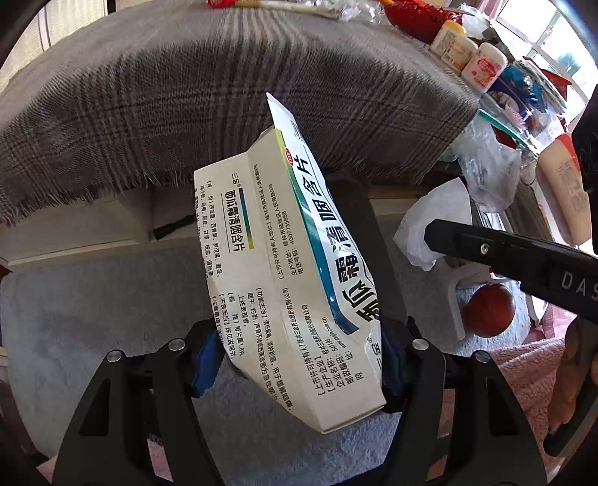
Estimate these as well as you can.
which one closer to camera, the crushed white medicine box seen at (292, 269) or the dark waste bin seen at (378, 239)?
The closer one is the crushed white medicine box.
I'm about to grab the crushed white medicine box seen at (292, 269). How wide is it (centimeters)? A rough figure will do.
Best guess: 7 cm.
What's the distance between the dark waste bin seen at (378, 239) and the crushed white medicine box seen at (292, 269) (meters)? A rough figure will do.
About 0.19 m apart.
